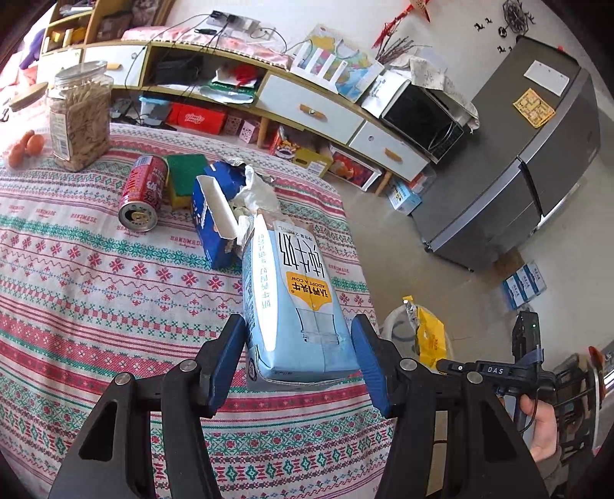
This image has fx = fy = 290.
Report the depth value at the light blue milk carton near x=293, y=303.
Answer: Roughly 9.8 centimetres
how far the light blue milk carton near x=293, y=303 from the green sponge near x=186, y=177
Answer: Roughly 24.2 centimetres
Give the depth of point x=131, y=112 relative to the camera.
Answer: Roughly 65.9 centimetres
Has the torn blue box near x=215, y=226 got more than 30 centimetres of space between it and the camera? Return a boolean.
Answer: False
Given the red can near x=141, y=191 and point x=353, y=236, return the one closer to the camera.
Answer: The red can near x=141, y=191
Which one is less deep in the scene, point x=296, y=139 or the green sponge near x=186, y=177?
Answer: The green sponge near x=186, y=177
Range to point x=433, y=289?
Answer: Roughly 107.1 centimetres
